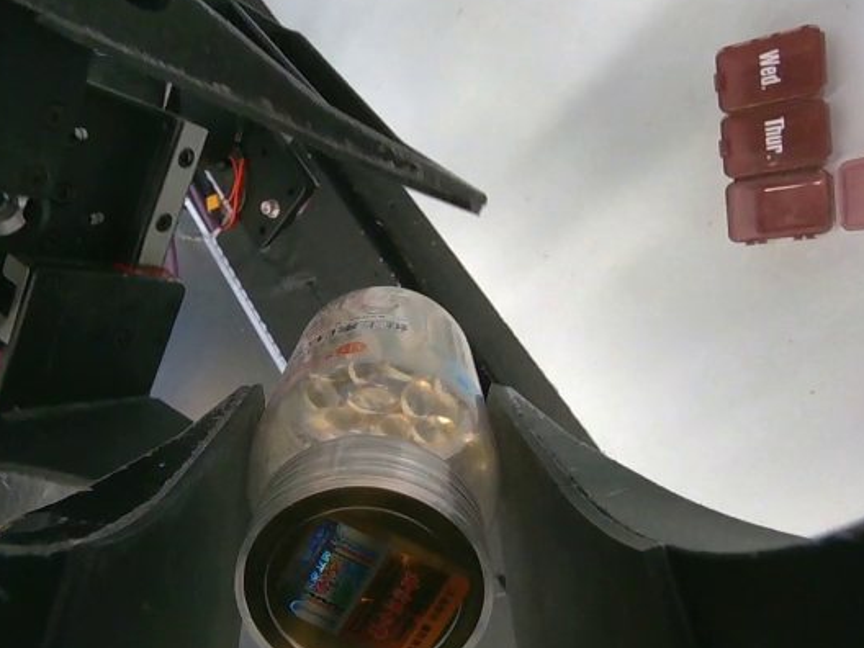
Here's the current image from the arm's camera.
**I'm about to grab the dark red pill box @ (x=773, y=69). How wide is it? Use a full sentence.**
For the dark red pill box @ (x=773, y=69), the width is 2.7 centimeters.

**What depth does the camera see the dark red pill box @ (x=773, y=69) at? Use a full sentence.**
The camera is separated from the dark red pill box @ (x=773, y=69) by 26.4 centimeters.

